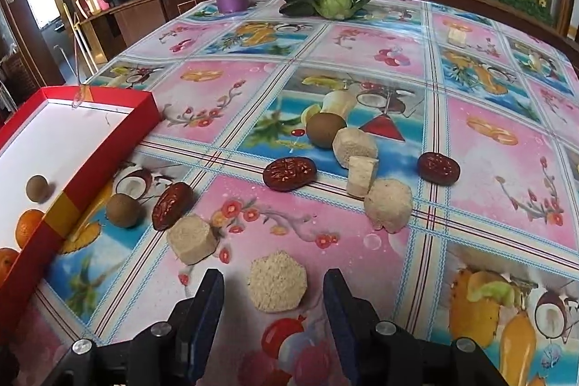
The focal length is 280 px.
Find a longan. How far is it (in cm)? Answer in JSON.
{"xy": [123, 209], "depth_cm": 14.9}
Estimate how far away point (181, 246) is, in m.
0.133
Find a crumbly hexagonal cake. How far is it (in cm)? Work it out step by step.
Pixel: (276, 281)
Opposite edges: (247, 286), (307, 277)
Span in pixels = sqrt((307 - 247)^2 + (286 - 277)^2) = 61 px
Real span: about 2.6 cm
Distance from the camera = focal length * real span / span in pixels = 280 * 2.6 / 61 = 11.9 cm
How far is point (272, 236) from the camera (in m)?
0.146
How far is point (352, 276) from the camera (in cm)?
12.7
